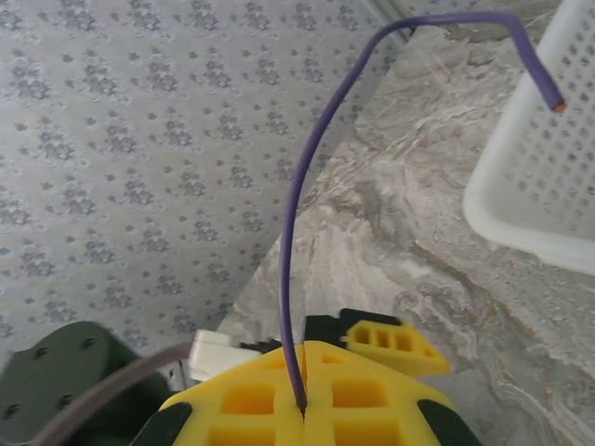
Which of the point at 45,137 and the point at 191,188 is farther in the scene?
the point at 191,188

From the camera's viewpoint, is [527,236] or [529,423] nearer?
[527,236]

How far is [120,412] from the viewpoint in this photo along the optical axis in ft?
0.523

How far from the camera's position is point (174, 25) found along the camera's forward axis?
0.547m

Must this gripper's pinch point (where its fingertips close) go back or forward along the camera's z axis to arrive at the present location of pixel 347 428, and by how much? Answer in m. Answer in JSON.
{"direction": "back", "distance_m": 0.034}

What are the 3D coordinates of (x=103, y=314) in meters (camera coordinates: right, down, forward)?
(-0.333, 0.156, 0.615)

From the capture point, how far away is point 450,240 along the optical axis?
36.4cm

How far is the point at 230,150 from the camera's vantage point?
63.2 centimetres

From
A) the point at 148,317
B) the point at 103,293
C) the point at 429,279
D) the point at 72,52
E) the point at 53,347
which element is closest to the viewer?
the point at 53,347

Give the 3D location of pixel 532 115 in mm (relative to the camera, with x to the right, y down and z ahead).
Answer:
(159, -74, 245)

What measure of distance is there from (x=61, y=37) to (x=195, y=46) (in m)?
0.181

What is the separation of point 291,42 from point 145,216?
389mm

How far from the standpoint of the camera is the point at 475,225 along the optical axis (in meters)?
0.228

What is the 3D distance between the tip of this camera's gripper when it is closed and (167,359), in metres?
0.096

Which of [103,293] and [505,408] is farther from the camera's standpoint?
[103,293]

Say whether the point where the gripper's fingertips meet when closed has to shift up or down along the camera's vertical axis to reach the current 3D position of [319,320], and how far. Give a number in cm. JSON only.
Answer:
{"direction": "down", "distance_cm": 2.3}

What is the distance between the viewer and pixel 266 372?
75 mm

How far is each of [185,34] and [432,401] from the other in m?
0.623

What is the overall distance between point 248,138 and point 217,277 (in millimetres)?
263

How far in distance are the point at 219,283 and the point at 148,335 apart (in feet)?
0.515

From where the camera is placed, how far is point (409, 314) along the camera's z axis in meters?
0.357

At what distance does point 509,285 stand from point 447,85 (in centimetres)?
30.8

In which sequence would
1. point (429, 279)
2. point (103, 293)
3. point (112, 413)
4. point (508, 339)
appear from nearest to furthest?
point (112, 413) → point (508, 339) → point (429, 279) → point (103, 293)

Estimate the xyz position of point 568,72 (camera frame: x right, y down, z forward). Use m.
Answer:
(0.189, -0.106, 0.252)

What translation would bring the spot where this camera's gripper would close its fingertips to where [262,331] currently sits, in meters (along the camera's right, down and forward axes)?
(-0.054, 0.122, 0.437)

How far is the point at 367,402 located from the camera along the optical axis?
0.073 m

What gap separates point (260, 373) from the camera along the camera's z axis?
75mm
